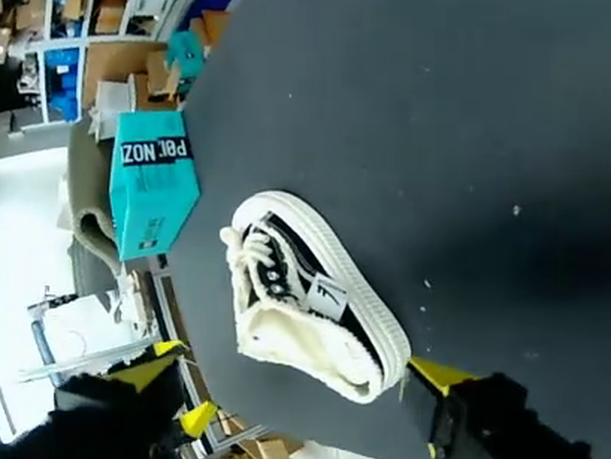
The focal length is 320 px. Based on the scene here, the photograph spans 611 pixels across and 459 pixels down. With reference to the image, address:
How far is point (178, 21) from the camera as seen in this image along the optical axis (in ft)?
6.02

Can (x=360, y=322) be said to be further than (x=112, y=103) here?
No

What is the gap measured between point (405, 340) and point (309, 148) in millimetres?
215

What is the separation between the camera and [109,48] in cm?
157.5

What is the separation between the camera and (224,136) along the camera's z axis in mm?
481

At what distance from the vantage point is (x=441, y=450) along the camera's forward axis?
0.227 feet

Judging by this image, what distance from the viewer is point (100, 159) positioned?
175.3 cm

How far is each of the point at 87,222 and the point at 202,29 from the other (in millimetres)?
1450

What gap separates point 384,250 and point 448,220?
6.9cm

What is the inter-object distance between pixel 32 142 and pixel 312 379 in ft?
13.47

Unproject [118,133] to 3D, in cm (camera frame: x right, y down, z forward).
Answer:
(-37.3, -19.9, 53.2)

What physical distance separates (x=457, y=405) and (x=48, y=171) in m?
4.19

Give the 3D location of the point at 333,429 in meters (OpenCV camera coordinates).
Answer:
(0.042, 0.269, 0.361)

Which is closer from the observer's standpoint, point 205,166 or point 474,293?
point 474,293

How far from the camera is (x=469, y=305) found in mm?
212

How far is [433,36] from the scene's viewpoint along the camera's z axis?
0.20 m

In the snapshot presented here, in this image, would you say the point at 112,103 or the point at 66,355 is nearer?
the point at 112,103

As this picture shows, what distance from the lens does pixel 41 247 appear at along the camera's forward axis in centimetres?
254.5

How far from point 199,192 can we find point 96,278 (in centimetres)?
293.0

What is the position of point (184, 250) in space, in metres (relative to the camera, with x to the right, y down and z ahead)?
(-0.295, 0.050, 0.727)

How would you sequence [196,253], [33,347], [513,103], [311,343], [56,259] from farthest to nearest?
[56,259]
[33,347]
[196,253]
[311,343]
[513,103]

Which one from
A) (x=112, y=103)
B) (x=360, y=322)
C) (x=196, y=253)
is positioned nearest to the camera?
(x=360, y=322)

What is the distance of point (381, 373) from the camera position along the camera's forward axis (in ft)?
0.79
